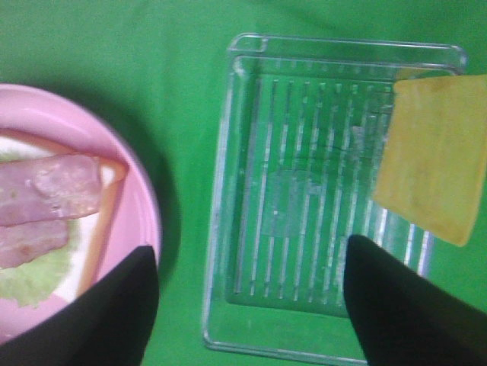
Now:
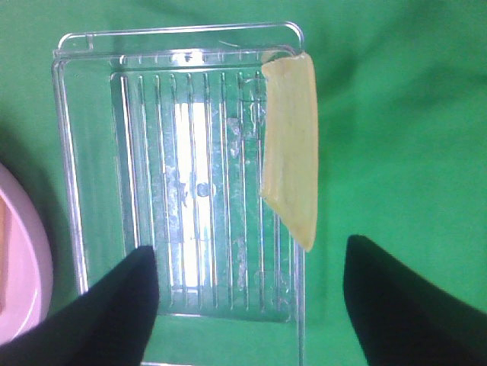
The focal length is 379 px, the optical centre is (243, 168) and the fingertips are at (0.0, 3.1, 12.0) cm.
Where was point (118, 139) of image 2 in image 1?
[243, 137]
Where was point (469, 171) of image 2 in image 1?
out of view
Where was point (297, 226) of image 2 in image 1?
[439, 225]
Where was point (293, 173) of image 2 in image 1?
[435, 178]
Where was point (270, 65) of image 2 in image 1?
[414, 82]
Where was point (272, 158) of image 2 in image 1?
[394, 165]
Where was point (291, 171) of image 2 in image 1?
[432, 176]
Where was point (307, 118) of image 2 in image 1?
[472, 131]
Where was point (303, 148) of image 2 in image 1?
[459, 156]
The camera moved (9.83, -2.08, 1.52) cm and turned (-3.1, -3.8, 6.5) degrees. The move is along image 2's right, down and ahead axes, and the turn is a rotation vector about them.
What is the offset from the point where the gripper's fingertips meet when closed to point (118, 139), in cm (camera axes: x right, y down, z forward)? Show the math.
Same point in image 1: (243, 137)
Lens distortion: small
Without the rotation = (243, 137) rotated by (3.1, 3.8, -6.5) degrees = (263, 115)
Parallax in x = 263 - 118 = 145 px
Pixels from centre = 263 - 243 = 20 px
Depth = (focal length * move right - pixels from centre * move ahead) / parallax = (379 * 9.83 - 20 * 1.52) / 145 = (3725.57 - 30.4) / 145 = 3695.17 / 145 = 25.5 cm
Right of the camera = (x - centre x) * depth / focal length = (118 - 243) * 25.5 / 379 = -8.4 cm
Down from the camera = (y - centre y) * depth / focal length = (139 - 168) * 25.5 / 379 = -2.0 cm
Offset = (right, down, depth) - fingertips = (-8.4, -2.0, 25.5) - (0.0, 3.1, 12.0) = (-8.4, -5.1, 13.5) cm
Would the fingertips close on that exact spot? no
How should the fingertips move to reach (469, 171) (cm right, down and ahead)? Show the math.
Same point in image 1: out of view, so can't triangulate
Depth: about 23.1 cm
Right of the camera: about 13.6 cm
Down from the camera: about 0.1 cm
Offset = (right, down, depth) - fingertips = (13.6, 0.1, 23.1) - (0.0, 3.1, 12.0) = (13.6, -3.0, 11.1) cm
Would the fingertips close on that exact spot? no
